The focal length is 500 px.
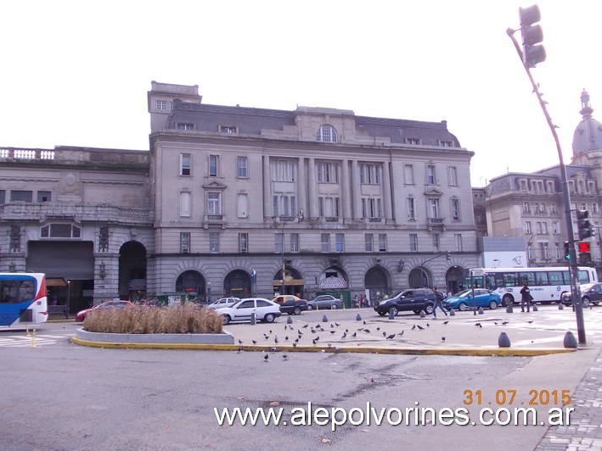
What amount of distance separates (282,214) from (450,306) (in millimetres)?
21222

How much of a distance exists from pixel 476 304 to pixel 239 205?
24.9 m

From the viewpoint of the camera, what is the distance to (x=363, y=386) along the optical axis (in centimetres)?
999

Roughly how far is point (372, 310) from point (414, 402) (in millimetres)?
34610

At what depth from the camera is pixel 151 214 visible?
4842cm

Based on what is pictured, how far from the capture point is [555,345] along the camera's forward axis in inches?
574

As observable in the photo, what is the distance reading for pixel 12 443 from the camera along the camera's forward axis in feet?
22.2

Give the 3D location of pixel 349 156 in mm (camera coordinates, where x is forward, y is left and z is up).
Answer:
(55379, -5379, 7699)

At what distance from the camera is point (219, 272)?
48587 mm

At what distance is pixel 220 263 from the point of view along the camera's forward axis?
160 feet

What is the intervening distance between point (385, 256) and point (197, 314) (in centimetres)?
3834

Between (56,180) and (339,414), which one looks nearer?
(339,414)

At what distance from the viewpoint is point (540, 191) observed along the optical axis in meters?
76.9

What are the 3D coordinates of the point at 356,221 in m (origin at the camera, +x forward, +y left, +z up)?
(54.22, -6.01, 0.42)

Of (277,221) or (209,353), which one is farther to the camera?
(277,221)

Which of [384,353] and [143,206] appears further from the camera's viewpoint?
[143,206]

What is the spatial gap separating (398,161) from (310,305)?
814 inches

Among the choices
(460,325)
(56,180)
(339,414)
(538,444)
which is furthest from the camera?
(56,180)

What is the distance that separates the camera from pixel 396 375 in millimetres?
11127

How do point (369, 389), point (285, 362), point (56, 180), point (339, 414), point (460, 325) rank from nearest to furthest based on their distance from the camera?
point (339, 414) < point (369, 389) < point (285, 362) < point (460, 325) < point (56, 180)

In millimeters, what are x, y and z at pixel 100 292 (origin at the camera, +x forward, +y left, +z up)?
(43422, 17481, -5811)

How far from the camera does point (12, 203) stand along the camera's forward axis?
43040mm

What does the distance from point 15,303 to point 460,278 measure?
149 feet
